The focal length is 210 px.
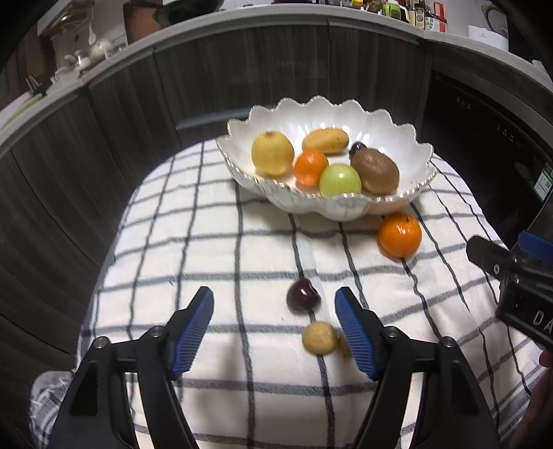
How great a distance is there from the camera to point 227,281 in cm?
19.6

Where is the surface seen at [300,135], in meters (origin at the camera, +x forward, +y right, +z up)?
(0.339, 0.046, 0.171)

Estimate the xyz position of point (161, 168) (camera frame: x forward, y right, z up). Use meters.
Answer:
(0.354, -0.217, 0.127)

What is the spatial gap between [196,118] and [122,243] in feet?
2.110

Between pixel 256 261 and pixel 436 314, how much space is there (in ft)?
0.620

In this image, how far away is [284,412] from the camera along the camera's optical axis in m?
0.117

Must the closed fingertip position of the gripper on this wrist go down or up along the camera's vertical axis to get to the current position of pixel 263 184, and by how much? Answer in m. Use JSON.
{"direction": "up", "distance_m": 0.079}

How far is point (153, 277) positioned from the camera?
0.202m

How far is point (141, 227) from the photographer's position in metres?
0.254

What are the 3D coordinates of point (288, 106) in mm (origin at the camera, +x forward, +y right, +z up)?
(330, 25, 229)

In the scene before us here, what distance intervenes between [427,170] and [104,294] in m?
0.412

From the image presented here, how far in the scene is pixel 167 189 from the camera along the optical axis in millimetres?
303

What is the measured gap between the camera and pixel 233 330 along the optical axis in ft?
0.540

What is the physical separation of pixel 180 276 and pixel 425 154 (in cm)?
33.1

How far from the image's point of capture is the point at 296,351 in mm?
150

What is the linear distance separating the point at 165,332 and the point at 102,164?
1022 millimetres

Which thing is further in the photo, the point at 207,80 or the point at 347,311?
the point at 207,80

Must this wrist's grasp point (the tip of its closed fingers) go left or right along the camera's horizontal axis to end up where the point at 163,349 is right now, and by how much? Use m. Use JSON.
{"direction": "left", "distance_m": 0.040}

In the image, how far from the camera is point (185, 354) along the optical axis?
2.62 inches

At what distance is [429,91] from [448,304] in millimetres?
817

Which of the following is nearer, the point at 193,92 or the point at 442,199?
the point at 442,199

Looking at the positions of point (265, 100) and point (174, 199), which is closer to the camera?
point (174, 199)

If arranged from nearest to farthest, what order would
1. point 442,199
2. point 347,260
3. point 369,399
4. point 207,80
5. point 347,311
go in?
point 347,311 → point 369,399 → point 347,260 → point 442,199 → point 207,80

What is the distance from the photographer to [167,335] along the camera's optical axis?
6.7cm

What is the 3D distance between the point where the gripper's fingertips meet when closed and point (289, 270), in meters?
0.070

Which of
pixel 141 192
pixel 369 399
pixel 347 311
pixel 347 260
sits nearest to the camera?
pixel 347 311

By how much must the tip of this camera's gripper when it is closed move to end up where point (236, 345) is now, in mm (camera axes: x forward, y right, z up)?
(25, -31, -56)
